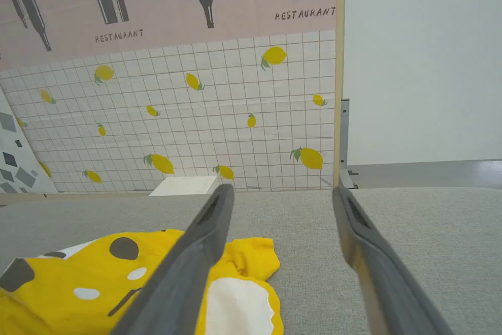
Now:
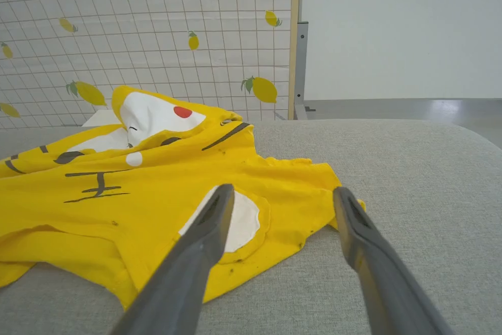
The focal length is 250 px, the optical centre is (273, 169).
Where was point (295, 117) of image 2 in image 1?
[339, 181]
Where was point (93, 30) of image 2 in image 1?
[172, 114]
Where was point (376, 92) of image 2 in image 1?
[419, 156]
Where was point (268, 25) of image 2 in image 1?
[315, 105]
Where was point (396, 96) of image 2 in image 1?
[440, 159]
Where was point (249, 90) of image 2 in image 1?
[297, 158]
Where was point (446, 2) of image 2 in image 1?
[479, 74]
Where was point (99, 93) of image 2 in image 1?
[169, 163]
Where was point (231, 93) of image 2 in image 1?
[281, 161]
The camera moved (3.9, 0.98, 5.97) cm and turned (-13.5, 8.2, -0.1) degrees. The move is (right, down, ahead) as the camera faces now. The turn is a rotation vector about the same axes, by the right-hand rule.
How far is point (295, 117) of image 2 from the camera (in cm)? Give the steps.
In image 1: (339, 181)
Lens distortion: small
With the camera's turn undone = (339, 181) rotated by (13.5, -8.2, 0.1) degrees = (303, 122)
Parallax in x = 303 - 295 = 8 px, too small to triangulate
Depth ≈ 93.2 cm
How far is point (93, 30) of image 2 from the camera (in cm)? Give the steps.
In image 1: (172, 114)
Lens distortion: too large to triangulate
Depth ≈ 69.8 cm
